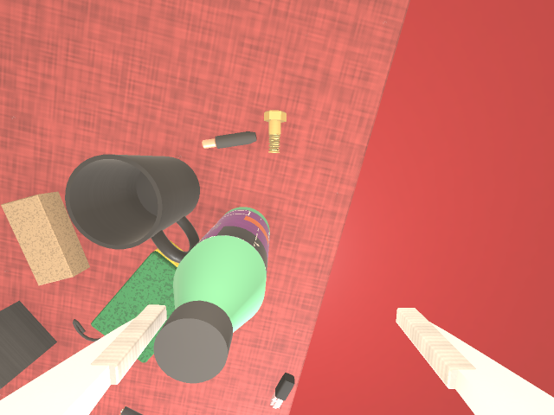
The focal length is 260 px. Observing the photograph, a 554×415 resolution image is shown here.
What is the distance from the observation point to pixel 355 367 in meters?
1.384

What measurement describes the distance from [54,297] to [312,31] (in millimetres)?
392

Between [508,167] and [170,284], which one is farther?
[508,167]

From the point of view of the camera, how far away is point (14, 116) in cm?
25.3

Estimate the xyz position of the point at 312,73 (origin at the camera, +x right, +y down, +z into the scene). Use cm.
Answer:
(3.5, -12.9, 24.6)

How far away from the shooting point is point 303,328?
29.6cm

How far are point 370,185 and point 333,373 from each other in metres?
1.029

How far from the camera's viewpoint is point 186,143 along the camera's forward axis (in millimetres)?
258

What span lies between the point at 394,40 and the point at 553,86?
1.467 m

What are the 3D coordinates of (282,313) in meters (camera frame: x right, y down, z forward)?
(0.006, 0.121, 0.293)

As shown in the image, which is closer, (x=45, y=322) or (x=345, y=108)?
(x=345, y=108)

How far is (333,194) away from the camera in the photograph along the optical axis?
0.879 feet

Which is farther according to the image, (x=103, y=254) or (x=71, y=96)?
(x=103, y=254)

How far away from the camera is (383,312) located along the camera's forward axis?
4.346ft

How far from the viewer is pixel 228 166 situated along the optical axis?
262 millimetres

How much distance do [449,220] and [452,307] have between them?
0.464 metres

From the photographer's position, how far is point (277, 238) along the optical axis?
27.6cm

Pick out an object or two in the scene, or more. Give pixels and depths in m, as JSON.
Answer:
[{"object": "bolt", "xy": [274, 128], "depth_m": 0.241}, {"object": "mug", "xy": [131, 201], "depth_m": 0.250}, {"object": "plug", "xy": [230, 140], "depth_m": 0.246}, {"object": "bottle", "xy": [215, 292], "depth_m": 0.123}, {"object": "box", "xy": [46, 237], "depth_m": 0.249}, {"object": "sponge", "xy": [139, 295], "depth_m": 0.246}]
